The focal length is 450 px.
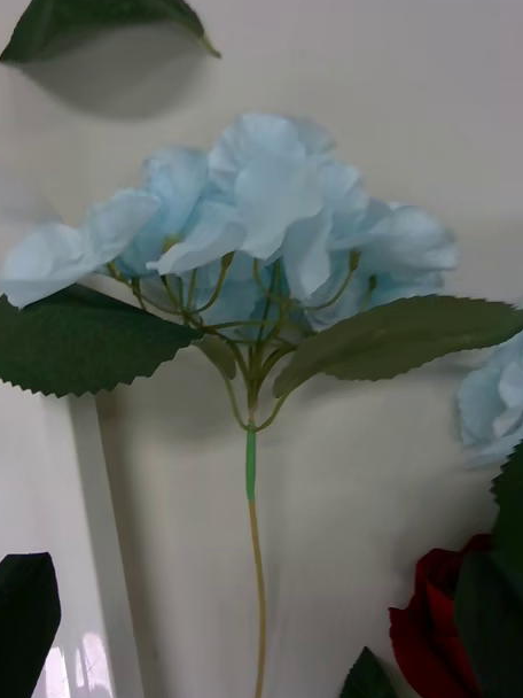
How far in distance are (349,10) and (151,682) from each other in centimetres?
36.7

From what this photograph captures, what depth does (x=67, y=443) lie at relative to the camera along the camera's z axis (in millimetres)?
191

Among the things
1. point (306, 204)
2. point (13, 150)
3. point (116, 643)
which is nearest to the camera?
point (306, 204)

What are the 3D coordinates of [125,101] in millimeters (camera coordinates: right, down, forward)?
(-72, -131, 235)

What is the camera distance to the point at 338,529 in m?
0.231

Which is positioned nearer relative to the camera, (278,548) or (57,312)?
(57,312)

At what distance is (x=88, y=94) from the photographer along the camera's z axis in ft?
0.770

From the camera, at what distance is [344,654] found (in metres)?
0.230

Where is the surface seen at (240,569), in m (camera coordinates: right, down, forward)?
(-0.011, 0.113, 0.231)

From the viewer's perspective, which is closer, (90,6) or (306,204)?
(306,204)

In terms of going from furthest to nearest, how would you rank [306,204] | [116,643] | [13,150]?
[13,150]
[116,643]
[306,204]

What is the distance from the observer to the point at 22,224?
0.762ft

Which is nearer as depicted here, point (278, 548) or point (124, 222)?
point (124, 222)

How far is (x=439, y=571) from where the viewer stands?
8.23 inches

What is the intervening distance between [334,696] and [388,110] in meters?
0.305

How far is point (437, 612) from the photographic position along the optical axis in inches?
7.61

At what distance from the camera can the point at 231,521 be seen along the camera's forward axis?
231 mm

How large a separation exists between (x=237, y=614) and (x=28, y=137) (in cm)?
27.2

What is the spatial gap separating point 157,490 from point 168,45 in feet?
0.771

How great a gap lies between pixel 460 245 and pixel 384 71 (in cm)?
10.1

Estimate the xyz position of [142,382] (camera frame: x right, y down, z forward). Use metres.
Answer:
(-0.061, 0.017, 0.232)

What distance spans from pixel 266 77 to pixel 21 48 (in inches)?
4.98

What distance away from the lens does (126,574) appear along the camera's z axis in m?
0.230
